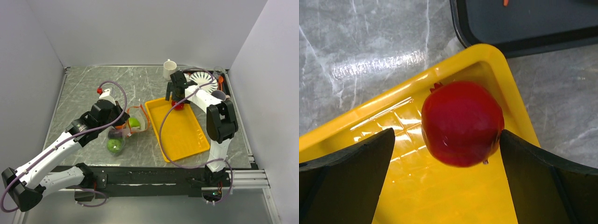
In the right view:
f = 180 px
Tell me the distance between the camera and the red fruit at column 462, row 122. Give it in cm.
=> about 13.7 centimeters
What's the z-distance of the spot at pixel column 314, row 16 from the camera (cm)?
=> about 18.7 centimeters
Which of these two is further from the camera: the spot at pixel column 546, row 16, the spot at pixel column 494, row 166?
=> the spot at pixel column 494, row 166
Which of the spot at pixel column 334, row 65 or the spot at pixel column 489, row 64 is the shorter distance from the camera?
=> the spot at pixel column 489, row 64
